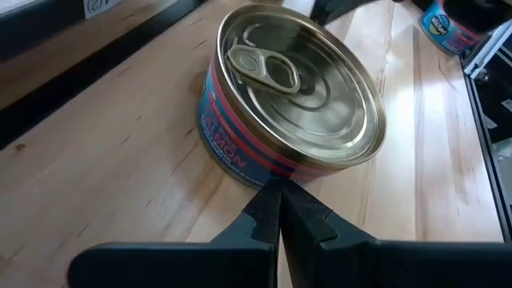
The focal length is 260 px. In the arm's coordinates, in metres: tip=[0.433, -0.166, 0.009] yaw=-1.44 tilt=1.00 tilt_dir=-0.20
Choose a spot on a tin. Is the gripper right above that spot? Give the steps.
Tin: at (292, 115)
Where the gripper would land: (281, 191)
Gap right in the image ≈ -0.006 m (measured in the arm's xy plane; from this camera angle, the point appears right of the landing spot)
Gap up in the image ≈ 0.024 m
Image right, in the arm's axes = (cos(yaw), sin(yaw)) = (cos(-1.44), sin(-1.44)) = (0.130, -0.991)
Image up, in the arm's axes = (-sin(yaw), cos(yaw)) = (0.991, 0.130)
Move = gap right × image right + gap up × image up = -0.006 × (0.130, -0.991) + 0.024 × (0.991, 0.130) = (0.023, 0.009) m
Goal = tip + move = (0.433, -0.166) + (0.023, 0.009) = (0.456, -0.157) m
Length of the move = √(0.023² + 0.009²) = 0.025 m
Lined up (within 0.02 m)? 0.025 ≥ 0.02, so no
